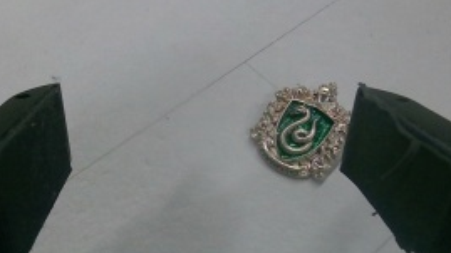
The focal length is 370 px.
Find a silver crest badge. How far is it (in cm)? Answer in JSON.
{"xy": [299, 131], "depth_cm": 14.0}
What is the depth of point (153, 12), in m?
0.194
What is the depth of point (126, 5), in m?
0.199
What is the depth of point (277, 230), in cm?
13.2
